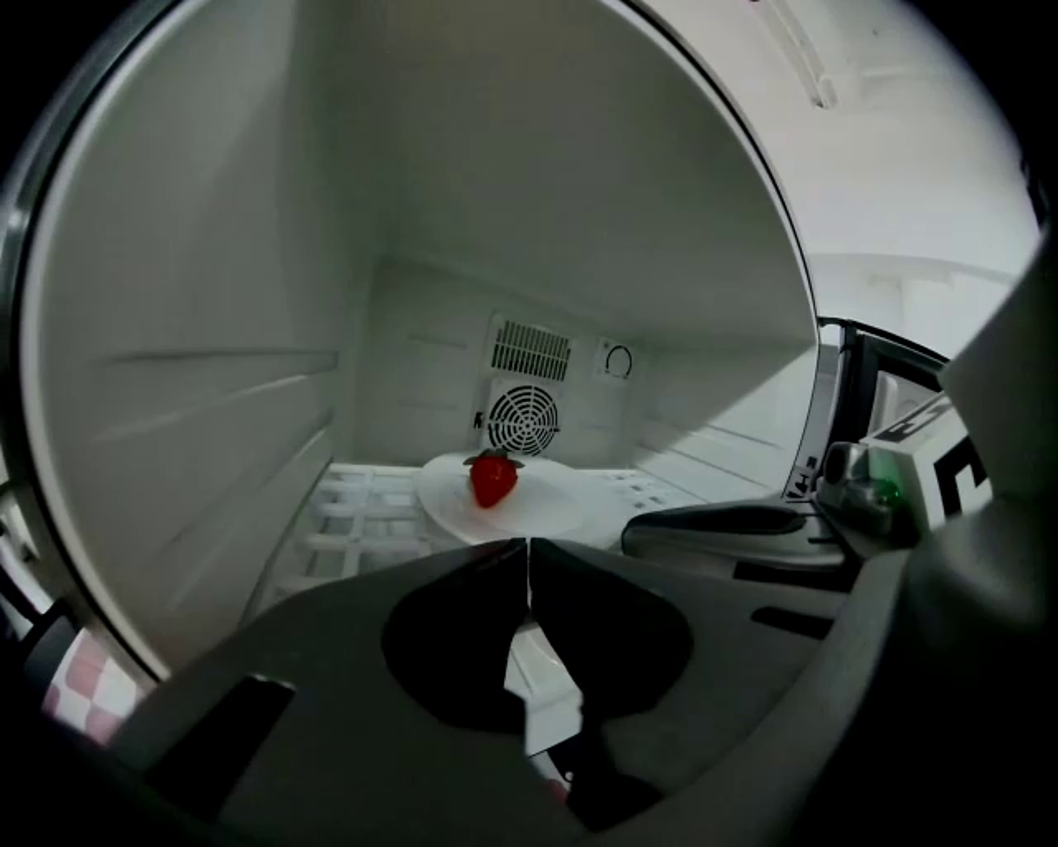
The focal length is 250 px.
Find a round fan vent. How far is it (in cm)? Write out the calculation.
Position in the image: (523, 419)
Edge pixels: (523, 386), (523, 452)
Span in pixels = 452 − 386 = 66 px
True span ≈ 6.7 cm
Distance = focal length × true span / span in pixels = 250 × 6.7 / 66 = 25.4 cm
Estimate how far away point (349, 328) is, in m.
0.156
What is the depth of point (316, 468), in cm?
13.1
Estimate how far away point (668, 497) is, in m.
0.243
